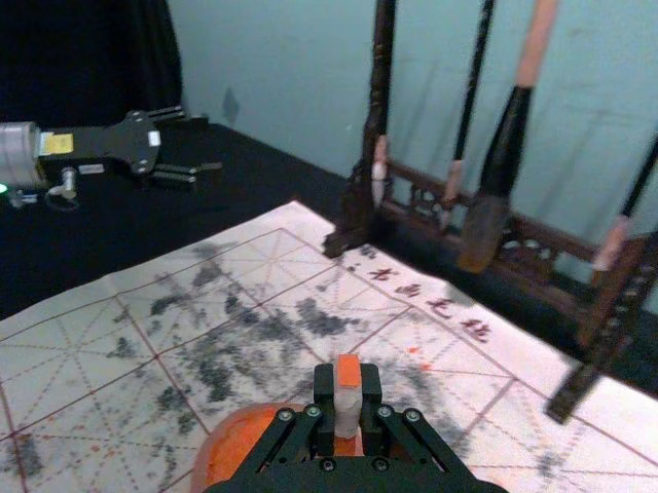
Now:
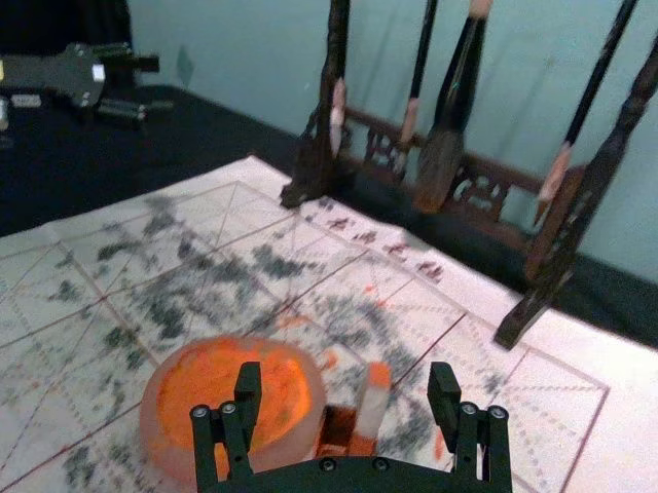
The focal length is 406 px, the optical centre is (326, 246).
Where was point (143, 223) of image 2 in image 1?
[192, 274]
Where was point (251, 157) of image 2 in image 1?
[294, 202]
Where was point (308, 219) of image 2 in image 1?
[351, 269]
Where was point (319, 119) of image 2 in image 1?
[362, 172]
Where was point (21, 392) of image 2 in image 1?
[82, 456]
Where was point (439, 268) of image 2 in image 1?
[485, 327]
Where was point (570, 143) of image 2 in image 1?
[626, 216]
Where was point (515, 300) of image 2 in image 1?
[568, 366]
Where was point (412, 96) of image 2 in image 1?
[457, 157]
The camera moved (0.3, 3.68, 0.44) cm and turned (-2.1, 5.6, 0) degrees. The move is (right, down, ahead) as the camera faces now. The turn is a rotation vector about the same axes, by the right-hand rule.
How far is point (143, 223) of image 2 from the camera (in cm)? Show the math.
In image 1: (192, 274)
Lens distortion: small
With the camera's turn undone = (192, 274) rotated by (2.1, -5.6, 0) degrees = (147, 260)
Disparity in y = 260 − 223 = 37 px
Pixels from centre = 260 − 246 = 14 px
Depth = (focal length × move down − pixels from centre × move ahead) ÷ disparity = (406 × 3.68 − 14 × 0.44) ÷ 37 = (1494.08 − 6.16) ÷ 37 = 1487.92 ÷ 37 = 40.2 cm
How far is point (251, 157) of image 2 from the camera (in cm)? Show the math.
In image 1: (294, 202)
Lens distortion: small
With the camera's turn undone = (294, 202) rotated by (2.1, -5.6, 0) degrees = (253, 186)
Disparity in y = 186 − 157 = 29 px
Pixels from centre = 186 − 246 = -60 px
Depth = (focal length × move down − pixels from centre × move ahead) ÷ disparity = (406 × 3.68 − (-60) × 0.44) ÷ 29 = (1494.08 − (-26.4)) ÷ 29 = 1520.48 ÷ 29 = 52.4 cm
